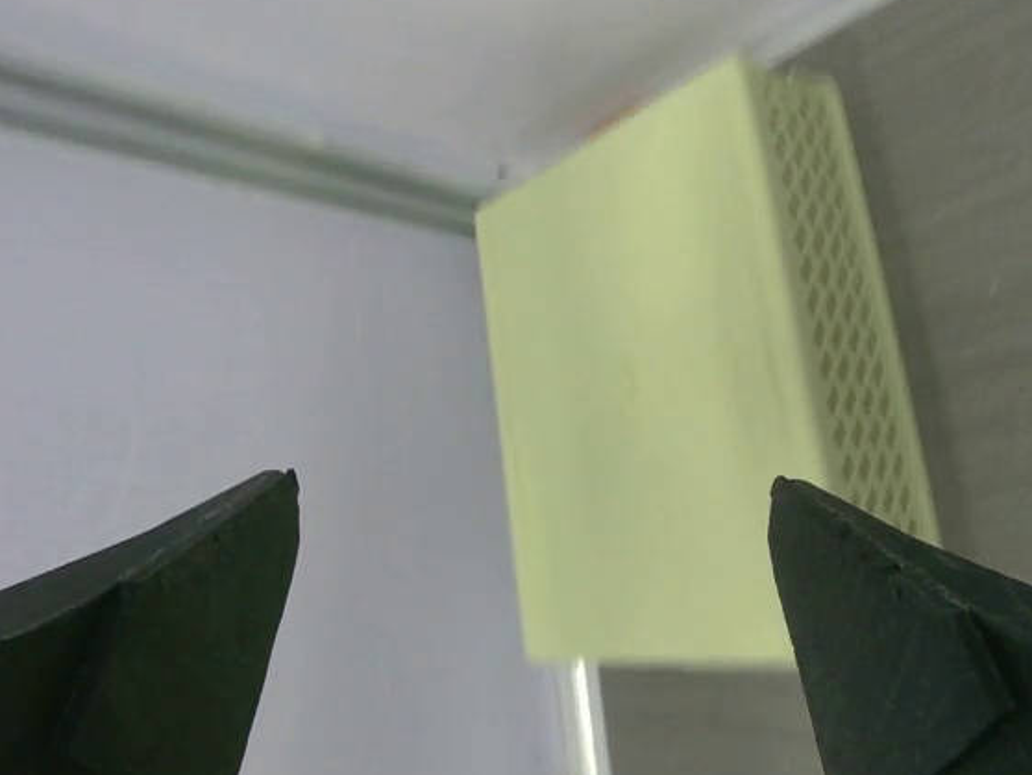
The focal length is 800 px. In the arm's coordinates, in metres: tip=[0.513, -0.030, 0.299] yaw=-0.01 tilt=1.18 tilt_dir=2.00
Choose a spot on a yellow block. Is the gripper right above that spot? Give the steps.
Yellow block: at (700, 372)
Going straight down, the gripper lands at: (992, 488)
Error right in the image ≈ -0.094 m
Error up in the image ≈ 0.051 m
Image right, in the arm's axes = (cos(yaw), sin(yaw)) = (cos(-0.01), sin(-0.01)) = (1.000, -0.010)
Image up, in the arm's axes = (-sin(yaw), cos(yaw)) = (0.010, 1.000)
Move = error right × image right + error up × image up = -0.094 × (1.000, -0.010) + 0.051 × (0.010, 1.000) = (-0.093, 0.052) m
Goal = tip + move = (0.513, -0.030) + (-0.093, 0.052) = (0.420, 0.022) m
Length of the move = √((-0.093)² + 0.052²) = 0.107 m
Lined up (within 0.02 m)? 0.107 ≥ 0.02, so no
